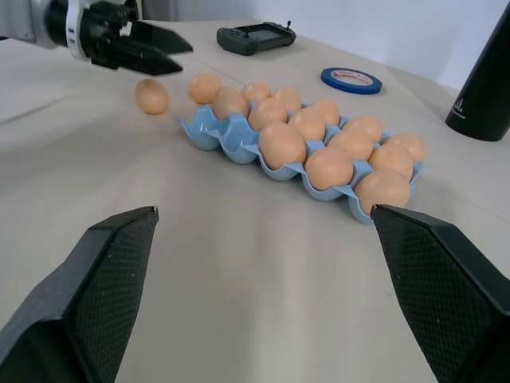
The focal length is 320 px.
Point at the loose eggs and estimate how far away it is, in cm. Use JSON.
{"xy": [152, 96], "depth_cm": 37.5}
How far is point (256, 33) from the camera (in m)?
0.719
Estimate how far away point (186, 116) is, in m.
0.405
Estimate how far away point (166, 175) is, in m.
0.300
